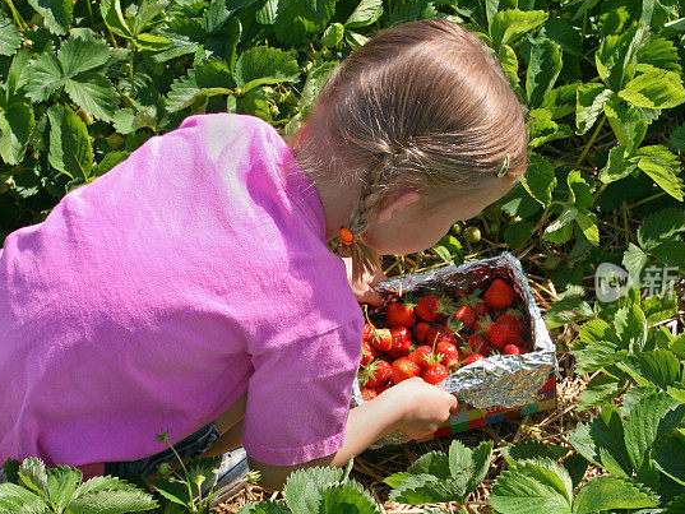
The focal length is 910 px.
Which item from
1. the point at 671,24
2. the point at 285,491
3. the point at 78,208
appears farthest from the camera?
the point at 671,24

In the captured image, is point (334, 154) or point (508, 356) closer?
point (334, 154)

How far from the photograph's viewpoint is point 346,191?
163 centimetres

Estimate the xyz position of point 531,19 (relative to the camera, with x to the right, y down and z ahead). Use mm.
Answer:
(478, -600, 2310)

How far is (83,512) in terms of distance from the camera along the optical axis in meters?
1.42

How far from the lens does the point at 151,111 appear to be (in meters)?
2.38

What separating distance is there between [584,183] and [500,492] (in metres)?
1.08

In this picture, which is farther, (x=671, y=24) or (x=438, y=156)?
(x=671, y=24)

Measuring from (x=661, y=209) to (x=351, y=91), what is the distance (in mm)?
1227

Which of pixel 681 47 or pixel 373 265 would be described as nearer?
pixel 373 265

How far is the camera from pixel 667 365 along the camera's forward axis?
5.76 ft

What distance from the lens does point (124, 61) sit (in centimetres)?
252

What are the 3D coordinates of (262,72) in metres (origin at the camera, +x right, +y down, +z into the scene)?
(-0.20, -0.47, 2.33)

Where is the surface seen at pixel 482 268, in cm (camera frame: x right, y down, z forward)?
(37, 3, 241)

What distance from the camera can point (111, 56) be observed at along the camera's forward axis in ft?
7.89

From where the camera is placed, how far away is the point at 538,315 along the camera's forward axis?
220cm

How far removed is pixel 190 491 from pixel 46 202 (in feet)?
3.79

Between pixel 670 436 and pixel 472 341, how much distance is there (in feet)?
2.62

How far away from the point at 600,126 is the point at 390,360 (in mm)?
829

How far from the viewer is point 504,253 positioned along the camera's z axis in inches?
93.5

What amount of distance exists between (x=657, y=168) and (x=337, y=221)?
3.14 feet

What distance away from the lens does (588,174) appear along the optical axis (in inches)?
104

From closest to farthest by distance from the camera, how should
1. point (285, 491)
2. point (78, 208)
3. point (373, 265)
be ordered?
point (285, 491), point (78, 208), point (373, 265)
